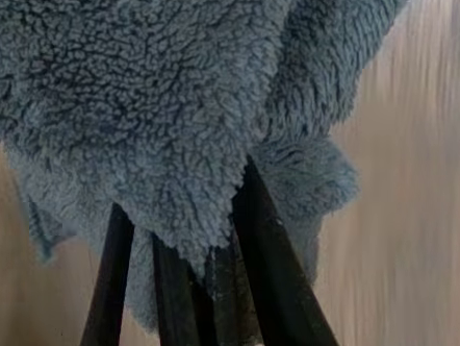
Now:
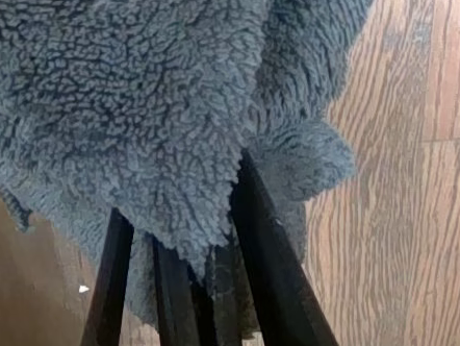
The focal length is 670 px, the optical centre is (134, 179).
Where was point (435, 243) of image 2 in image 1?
out of view
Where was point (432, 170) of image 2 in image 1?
out of view
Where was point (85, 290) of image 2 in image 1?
out of view
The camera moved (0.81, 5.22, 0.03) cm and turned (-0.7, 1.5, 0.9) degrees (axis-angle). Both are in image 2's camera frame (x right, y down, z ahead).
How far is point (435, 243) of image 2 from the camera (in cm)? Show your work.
In image 1: out of view, so can't triangulate
Depth by eye ≈ 49.3 cm
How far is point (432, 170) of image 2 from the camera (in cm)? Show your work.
In image 1: out of view, so can't triangulate
Depth by eye ≈ 47.2 cm
